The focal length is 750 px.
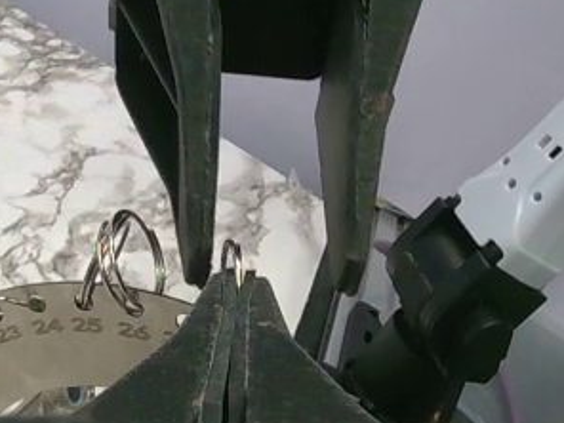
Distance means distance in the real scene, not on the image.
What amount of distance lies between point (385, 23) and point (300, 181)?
0.630 metres

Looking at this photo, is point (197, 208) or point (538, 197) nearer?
point (197, 208)

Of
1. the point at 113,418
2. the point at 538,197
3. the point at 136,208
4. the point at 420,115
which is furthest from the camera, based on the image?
the point at 420,115

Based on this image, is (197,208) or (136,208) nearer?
(197,208)

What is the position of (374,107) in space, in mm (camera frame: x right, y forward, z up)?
(20, 162, 23)

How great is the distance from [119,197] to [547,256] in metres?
0.304

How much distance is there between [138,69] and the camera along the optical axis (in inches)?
7.93

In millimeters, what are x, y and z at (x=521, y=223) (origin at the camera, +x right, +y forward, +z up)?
(132, 413, -7)

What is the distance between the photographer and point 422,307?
1.472ft

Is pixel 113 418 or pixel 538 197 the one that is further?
pixel 538 197

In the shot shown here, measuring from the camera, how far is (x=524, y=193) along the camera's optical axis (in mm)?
413

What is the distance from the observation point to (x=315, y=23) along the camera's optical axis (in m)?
0.204

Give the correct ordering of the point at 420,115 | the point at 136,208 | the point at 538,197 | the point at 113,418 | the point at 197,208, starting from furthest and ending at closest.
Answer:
the point at 420,115 → the point at 136,208 → the point at 538,197 → the point at 197,208 → the point at 113,418

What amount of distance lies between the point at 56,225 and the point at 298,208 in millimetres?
259

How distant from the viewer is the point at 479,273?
0.419 metres

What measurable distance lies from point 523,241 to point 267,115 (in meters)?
0.404

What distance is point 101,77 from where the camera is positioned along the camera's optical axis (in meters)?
0.698

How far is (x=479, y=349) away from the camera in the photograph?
438mm

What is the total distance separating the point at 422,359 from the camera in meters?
0.469

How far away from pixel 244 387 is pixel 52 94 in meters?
0.577

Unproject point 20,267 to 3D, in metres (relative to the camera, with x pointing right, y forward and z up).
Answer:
(-0.157, 0.444, -0.033)

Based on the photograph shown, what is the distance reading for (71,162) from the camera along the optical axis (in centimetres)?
55.8

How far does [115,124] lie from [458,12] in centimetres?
33.0
